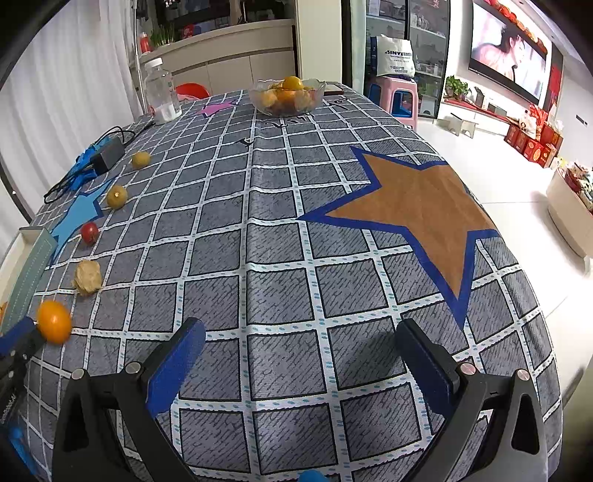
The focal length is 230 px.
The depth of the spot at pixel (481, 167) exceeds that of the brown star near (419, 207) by 1079mm.
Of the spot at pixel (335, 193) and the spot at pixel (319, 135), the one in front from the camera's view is the spot at pixel (335, 193).
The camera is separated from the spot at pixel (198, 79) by 1065mm.
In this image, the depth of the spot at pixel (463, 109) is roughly 1525mm.
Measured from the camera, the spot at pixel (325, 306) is 123mm away.
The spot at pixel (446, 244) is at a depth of 139mm.
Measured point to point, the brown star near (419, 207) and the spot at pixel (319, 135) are 156mm apart.
